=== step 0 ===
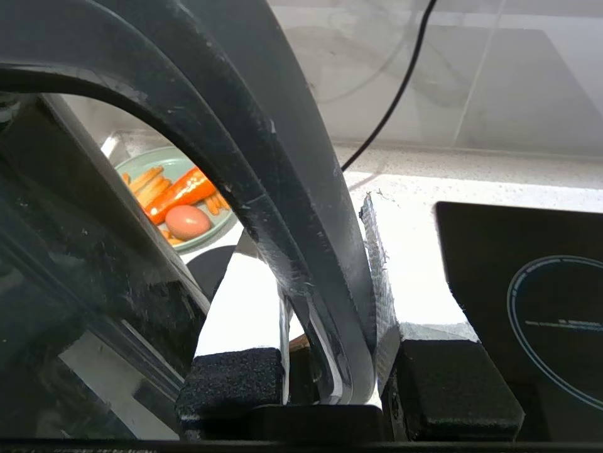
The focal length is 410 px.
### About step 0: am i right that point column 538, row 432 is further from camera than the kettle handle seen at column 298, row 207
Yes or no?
Yes.

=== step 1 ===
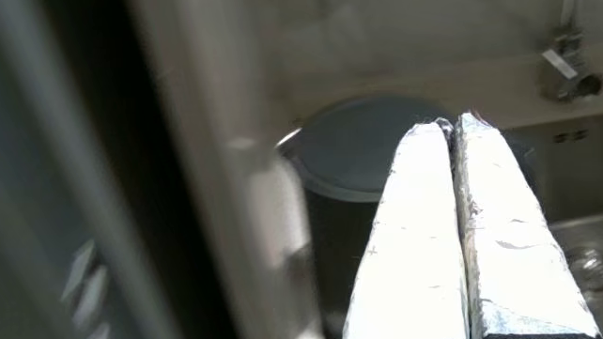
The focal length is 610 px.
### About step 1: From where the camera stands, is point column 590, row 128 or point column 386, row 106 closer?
Point column 386, row 106 is nearer the lens.

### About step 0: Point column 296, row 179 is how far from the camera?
I'd estimate 2.8 inches.

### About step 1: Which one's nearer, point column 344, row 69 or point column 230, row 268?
I'd say point column 230, row 268.

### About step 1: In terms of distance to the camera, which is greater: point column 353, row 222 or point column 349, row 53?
Point column 349, row 53 is further.

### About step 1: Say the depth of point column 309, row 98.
Looks like 35.0 inches.

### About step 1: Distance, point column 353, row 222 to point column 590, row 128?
Estimated: 23.4 inches.

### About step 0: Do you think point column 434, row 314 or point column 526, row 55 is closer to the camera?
Point column 434, row 314, it seems.

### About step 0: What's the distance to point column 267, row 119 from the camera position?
Estimated at 2.5 inches.

